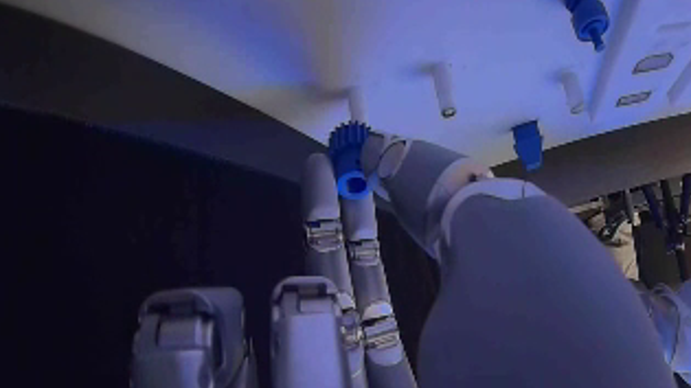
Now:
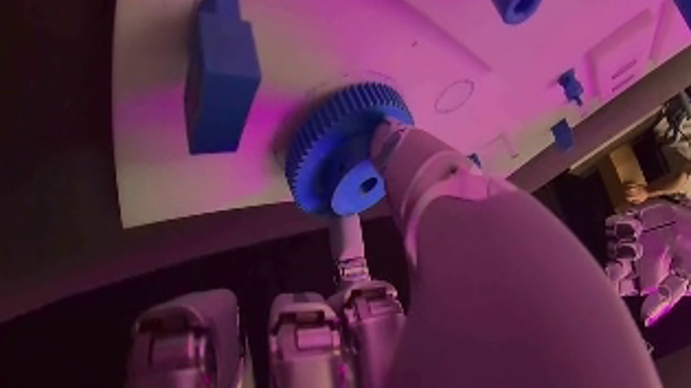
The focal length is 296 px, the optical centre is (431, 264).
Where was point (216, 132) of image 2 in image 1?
moved
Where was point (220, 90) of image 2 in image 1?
moved
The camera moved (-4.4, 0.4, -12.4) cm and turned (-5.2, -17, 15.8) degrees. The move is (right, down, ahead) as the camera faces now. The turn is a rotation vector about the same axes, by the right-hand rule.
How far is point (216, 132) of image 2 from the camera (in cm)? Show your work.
Same point in image 1: it moved, so can't triangulate
Depth: about 5.5 cm
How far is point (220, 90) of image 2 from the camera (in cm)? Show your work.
Same point in image 1: it moved, so can't triangulate
Depth: about 4.7 cm
